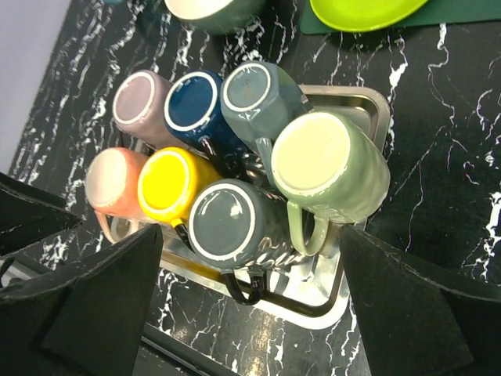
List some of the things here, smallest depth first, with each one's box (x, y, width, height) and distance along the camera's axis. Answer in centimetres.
1. light green mug: [271, 111, 119, 145], 23.9 cm
2. mauve mug: [221, 61, 91, 125], 26.2 cm
3. dark gray mug: [188, 179, 116, 126], 27.4 cm
4. metal tray: [111, 85, 279, 244], 31.7 cm
5. yellow mug: [138, 146, 84, 103], 32.2 cm
6. navy blue mug: [164, 70, 84, 110], 32.9 cm
7. mauve mug: [85, 147, 65, 96], 35.7 cm
8. mauve mug: [112, 70, 77, 80], 37.1 cm

